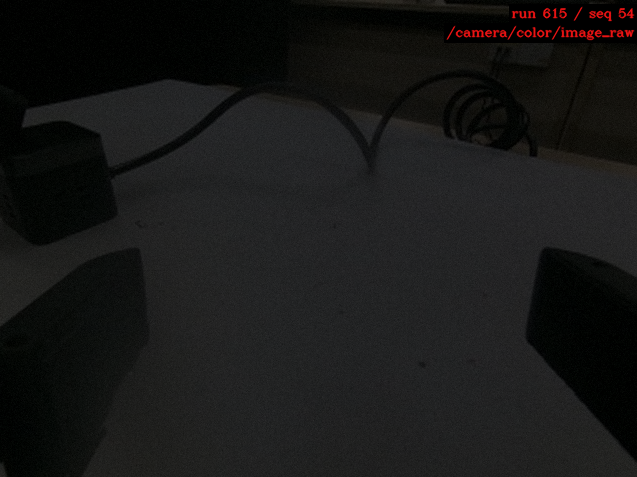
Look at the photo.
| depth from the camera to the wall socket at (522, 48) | 1311 mm |
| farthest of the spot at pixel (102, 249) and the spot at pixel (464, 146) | the spot at pixel (464, 146) |
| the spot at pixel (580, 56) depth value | 1266 mm |
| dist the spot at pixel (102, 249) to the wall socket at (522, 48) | 1410 mm |
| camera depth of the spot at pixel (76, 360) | 61 mm |
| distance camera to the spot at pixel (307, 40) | 1667 mm |
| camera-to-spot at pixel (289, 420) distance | 160 mm |
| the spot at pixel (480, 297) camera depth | 227 mm |
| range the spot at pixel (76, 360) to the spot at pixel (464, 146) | 416 mm |
